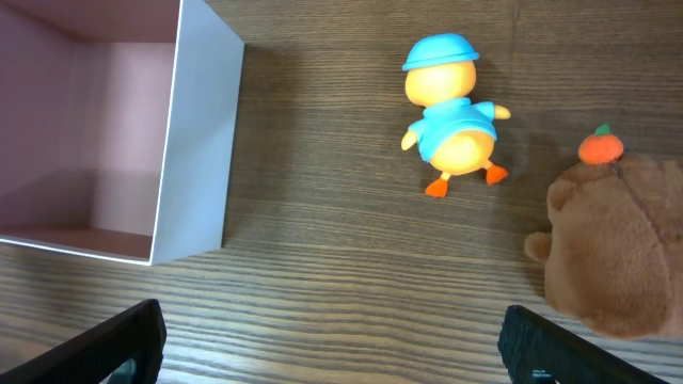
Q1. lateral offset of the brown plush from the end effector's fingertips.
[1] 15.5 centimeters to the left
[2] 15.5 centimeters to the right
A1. 2

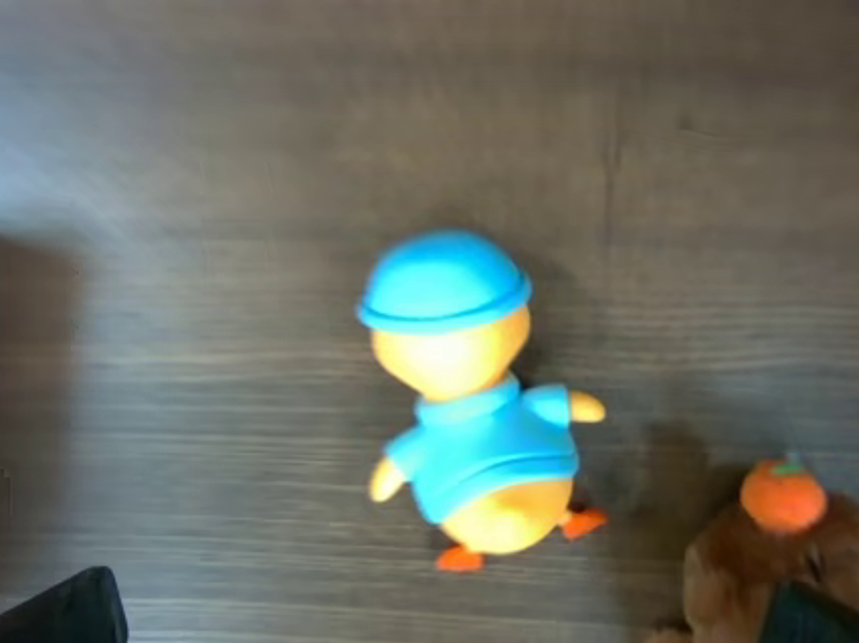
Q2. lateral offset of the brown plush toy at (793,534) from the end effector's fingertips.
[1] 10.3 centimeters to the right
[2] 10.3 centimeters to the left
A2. 1

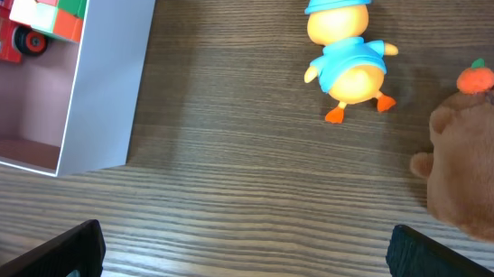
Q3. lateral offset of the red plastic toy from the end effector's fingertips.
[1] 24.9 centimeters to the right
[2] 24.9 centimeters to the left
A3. 2

